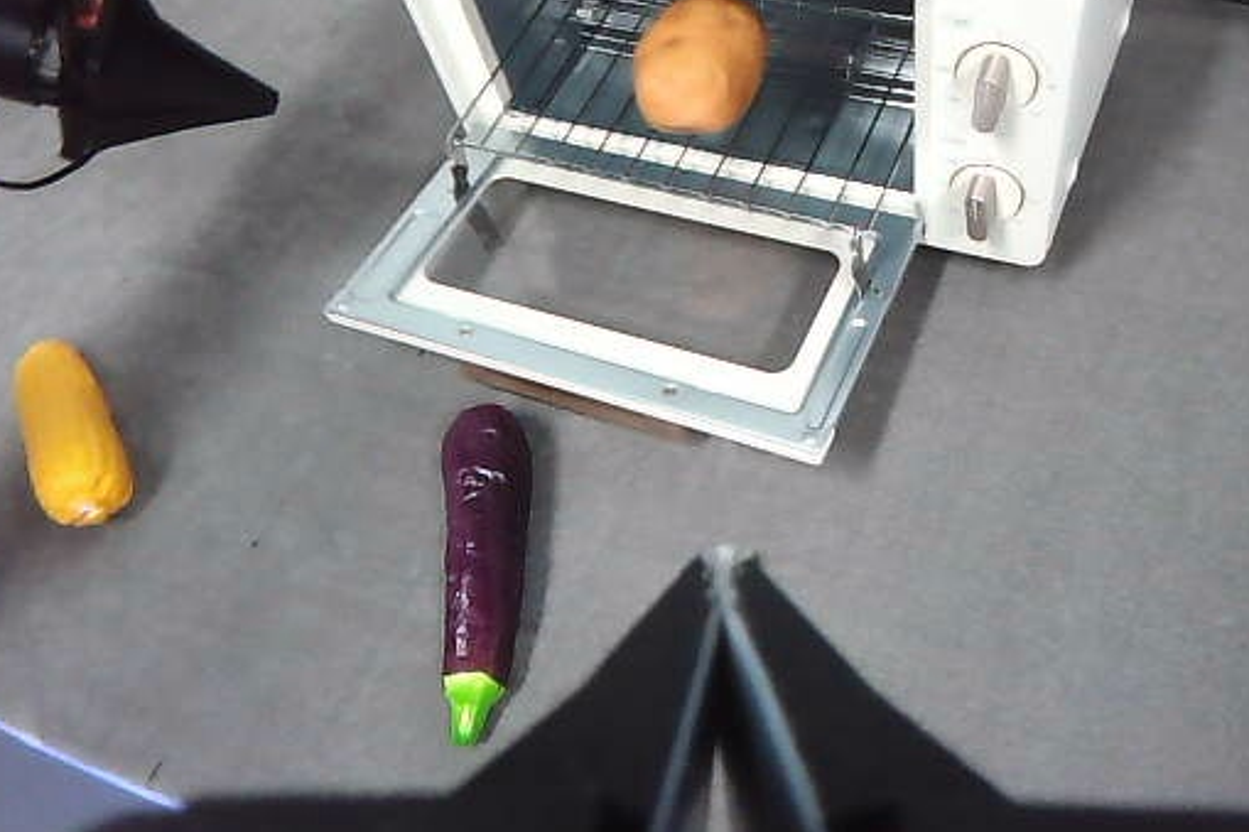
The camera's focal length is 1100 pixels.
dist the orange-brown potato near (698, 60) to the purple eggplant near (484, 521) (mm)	252
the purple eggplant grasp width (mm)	38
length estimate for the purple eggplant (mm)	162
